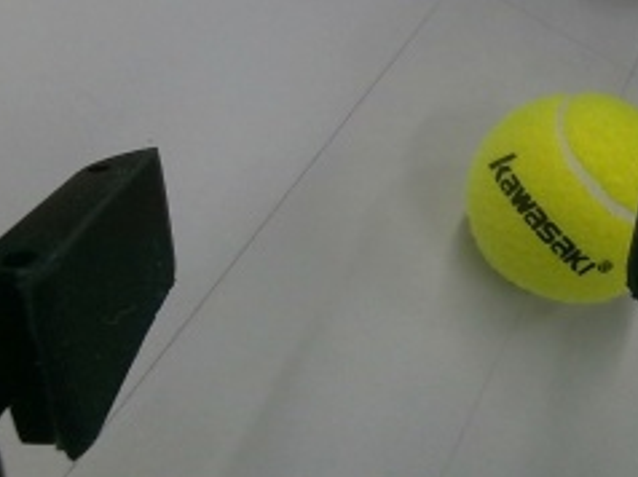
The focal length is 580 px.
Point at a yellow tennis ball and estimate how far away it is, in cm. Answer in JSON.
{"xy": [561, 199], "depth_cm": 16.0}
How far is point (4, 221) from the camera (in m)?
0.19
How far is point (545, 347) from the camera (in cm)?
20.3
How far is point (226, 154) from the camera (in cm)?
21.3
